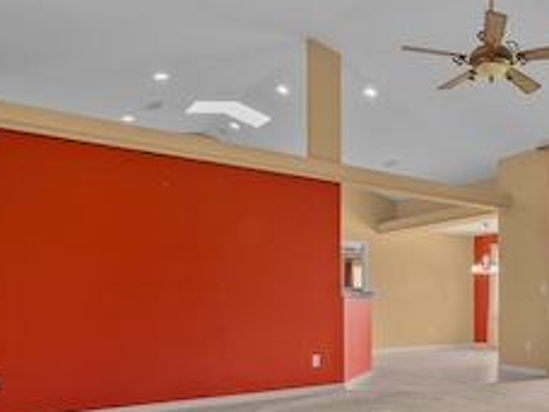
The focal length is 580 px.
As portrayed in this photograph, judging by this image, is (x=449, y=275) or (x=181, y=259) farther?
(x=449, y=275)

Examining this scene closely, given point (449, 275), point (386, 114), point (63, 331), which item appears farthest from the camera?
point (449, 275)

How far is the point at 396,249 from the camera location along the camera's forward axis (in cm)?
1229

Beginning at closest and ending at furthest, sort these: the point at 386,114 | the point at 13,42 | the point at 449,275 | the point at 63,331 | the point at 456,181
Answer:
the point at 63,331
the point at 13,42
the point at 386,114
the point at 456,181
the point at 449,275

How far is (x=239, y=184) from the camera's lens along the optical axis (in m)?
6.41

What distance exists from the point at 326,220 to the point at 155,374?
234cm

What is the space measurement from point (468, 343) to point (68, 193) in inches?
387

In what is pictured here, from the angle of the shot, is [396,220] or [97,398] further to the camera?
[396,220]

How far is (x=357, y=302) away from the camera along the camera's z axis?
7.70 meters

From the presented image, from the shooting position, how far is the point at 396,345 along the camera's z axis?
469 inches

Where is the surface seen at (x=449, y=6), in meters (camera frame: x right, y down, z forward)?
(1.67, -1.87, 5.59)

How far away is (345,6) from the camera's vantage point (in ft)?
20.5

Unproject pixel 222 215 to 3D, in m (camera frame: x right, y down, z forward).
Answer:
(-0.42, 0.14, 6.30)

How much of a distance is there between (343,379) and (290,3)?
3.98 m

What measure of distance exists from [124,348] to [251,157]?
2149 mm

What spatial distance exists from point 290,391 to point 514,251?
3683mm

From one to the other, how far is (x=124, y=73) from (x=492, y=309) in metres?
8.95

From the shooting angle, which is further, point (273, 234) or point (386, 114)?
point (386, 114)

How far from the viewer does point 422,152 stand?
31.0 feet

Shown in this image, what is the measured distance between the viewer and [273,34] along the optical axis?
692cm

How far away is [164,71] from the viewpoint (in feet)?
25.7

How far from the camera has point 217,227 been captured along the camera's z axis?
20.6 ft

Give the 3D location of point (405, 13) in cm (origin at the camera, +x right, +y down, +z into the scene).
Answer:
(134, -188, 599)
